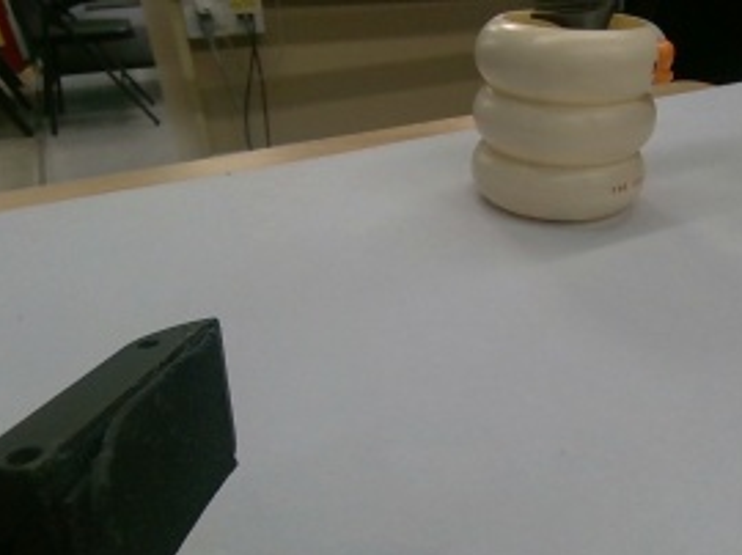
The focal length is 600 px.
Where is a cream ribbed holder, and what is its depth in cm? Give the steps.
Location: (564, 108)
Endpoints: (473, 112), (652, 119)
Apparent size = sqrt((652 - 473)^2 + (119 - 112)^2) = 179 px
True size: about 9.6 cm
Distance = focal length * true size / apparent size = 600 * 9.6 / 179 = 32.2 cm
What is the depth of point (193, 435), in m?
0.083
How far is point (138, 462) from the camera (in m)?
0.070
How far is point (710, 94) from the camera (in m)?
0.595
